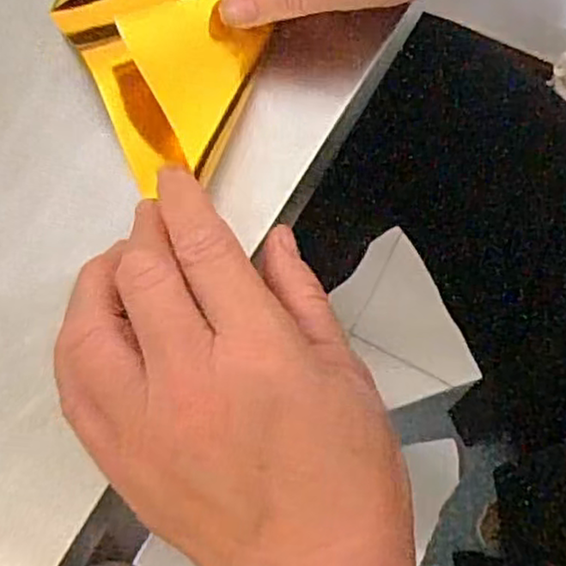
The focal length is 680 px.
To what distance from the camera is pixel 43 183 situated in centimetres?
28.2

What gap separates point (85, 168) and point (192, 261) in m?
0.09

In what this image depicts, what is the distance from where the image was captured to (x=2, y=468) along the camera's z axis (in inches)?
9.45

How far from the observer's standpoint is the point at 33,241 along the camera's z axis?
271 millimetres

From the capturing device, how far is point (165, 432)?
0.21 metres

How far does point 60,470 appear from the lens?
236 mm

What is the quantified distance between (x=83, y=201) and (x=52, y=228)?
0.053ft

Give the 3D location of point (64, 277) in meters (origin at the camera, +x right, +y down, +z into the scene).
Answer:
(-0.083, -0.003, 0.262)

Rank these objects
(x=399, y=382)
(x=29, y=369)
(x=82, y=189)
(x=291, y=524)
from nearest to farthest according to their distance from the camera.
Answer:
(x=291, y=524) → (x=29, y=369) → (x=82, y=189) → (x=399, y=382)

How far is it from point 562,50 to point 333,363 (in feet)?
2.76

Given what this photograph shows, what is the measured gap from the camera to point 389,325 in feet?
3.37

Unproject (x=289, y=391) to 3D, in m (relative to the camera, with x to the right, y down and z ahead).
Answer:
(0.002, 0.032, 0.211)

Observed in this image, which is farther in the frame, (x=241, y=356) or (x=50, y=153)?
(x=50, y=153)

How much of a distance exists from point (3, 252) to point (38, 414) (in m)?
0.07

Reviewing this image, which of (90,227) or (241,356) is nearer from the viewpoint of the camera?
(241,356)

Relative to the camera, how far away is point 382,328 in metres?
1.03

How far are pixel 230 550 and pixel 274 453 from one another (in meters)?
0.03

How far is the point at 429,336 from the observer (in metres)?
1.03

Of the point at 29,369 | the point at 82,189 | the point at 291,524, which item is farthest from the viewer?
the point at 82,189

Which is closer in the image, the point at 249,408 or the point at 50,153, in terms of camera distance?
the point at 249,408

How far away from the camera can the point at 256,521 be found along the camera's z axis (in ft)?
0.69

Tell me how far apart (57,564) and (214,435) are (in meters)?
0.07

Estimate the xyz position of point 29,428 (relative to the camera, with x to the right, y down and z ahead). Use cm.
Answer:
(-8.7, 4.9, 24.2)
